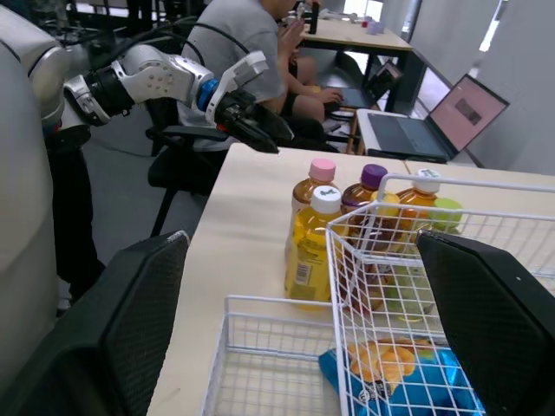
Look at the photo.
- Versus the laptop, is the white cap seen at (326, 197) closer or farther in camera depth?
A. farther B. closer
- B
- Give the horizontal direction the laptop has to move in to be centred in the image.
A. right B. left
- B
- In the picture, would the white cap seen at (326, 197) be moved right or left to get to the laptop?
A. left B. right
- B
- Robot gripper fingers open to 5.8 centimetres: is the white cap seen at (326, 197) narrow enough to fit between them?
A. Yes B. No
- A
